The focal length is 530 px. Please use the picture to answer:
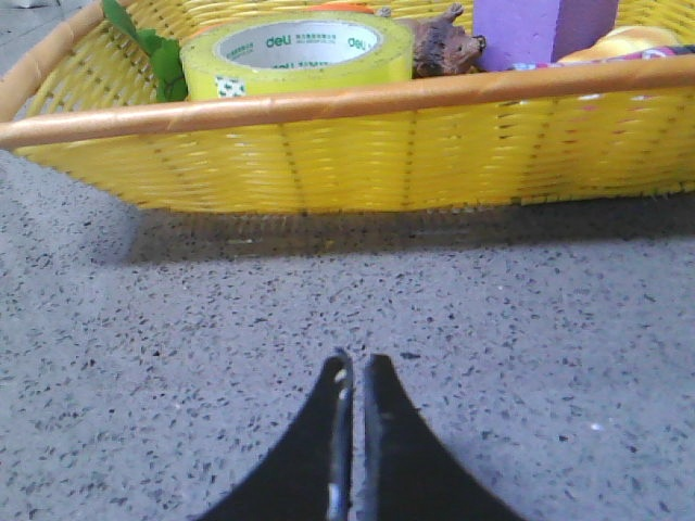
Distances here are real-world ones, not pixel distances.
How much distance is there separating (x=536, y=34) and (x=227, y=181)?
20.7cm

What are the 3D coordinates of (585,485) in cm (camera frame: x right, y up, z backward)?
(6.0, -6.1, -13.7)

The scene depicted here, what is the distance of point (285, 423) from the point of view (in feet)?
0.514

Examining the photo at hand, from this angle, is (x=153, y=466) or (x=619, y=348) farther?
(x=619, y=348)

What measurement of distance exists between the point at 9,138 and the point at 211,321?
8.9 cm

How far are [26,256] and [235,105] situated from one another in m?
0.127

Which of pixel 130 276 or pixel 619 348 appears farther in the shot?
pixel 130 276

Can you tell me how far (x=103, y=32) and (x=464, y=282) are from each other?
240 mm

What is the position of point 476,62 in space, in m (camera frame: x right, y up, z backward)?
(0.078, 0.118, -0.337)

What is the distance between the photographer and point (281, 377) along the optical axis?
17.0 centimetres

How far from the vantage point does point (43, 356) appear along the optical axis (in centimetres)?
18.3

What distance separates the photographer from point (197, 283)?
20.9 centimetres

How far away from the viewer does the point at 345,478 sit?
0.261 ft

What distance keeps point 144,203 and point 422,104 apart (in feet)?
0.417

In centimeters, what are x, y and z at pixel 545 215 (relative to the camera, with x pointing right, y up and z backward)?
(8.4, 1.5, -23.1)

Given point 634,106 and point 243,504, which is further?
point 634,106

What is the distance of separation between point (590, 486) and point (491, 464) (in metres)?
0.025

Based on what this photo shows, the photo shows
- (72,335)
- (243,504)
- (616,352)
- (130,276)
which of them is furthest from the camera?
(130,276)

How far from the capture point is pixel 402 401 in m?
0.093

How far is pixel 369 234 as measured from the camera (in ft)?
0.745

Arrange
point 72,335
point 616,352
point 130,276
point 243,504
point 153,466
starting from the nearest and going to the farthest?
point 243,504 → point 153,466 → point 616,352 → point 72,335 → point 130,276

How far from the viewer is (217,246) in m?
0.227

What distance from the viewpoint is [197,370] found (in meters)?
0.174
